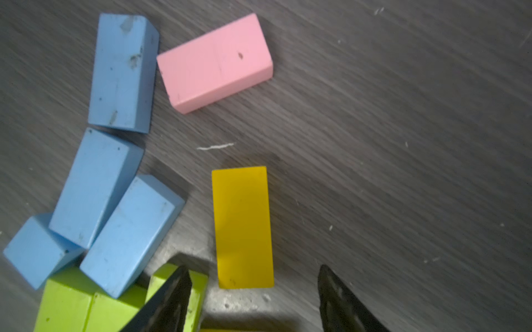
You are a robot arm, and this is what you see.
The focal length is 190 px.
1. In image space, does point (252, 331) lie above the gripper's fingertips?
no
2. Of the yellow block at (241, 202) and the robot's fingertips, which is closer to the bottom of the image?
the robot's fingertips
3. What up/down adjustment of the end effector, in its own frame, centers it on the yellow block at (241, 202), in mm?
up: 33
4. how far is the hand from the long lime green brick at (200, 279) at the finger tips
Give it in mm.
38
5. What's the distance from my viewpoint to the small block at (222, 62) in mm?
101
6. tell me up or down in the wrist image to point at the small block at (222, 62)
up
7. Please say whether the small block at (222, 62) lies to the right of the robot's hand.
no
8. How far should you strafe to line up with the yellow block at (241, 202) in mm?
left: 9
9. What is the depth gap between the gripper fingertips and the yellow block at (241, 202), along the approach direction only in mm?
12
